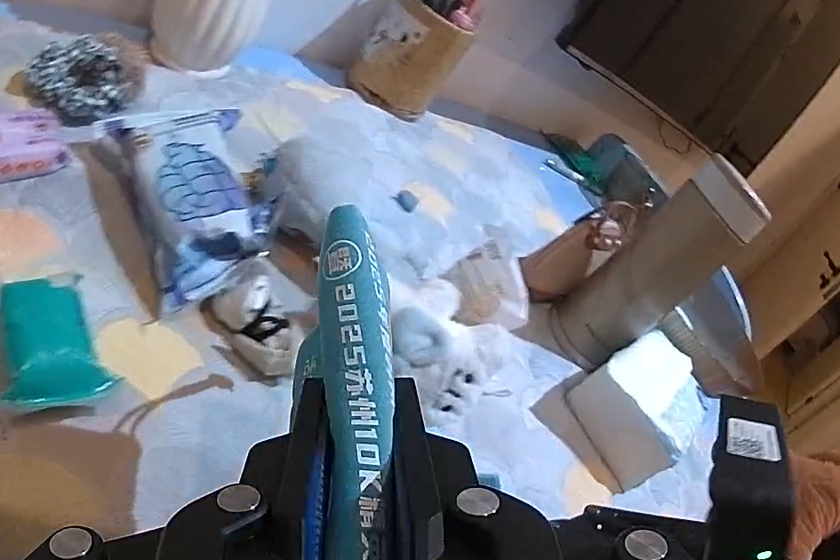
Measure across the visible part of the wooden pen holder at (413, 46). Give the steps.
Physical size ≈ 8.7 cm
Edge pixels: (371, 34), (444, 82)
Size in the image = √((444 - 371)² + (82 - 34)²) = 87 px
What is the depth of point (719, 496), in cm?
12.0
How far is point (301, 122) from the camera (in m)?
0.429
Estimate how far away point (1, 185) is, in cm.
24.4
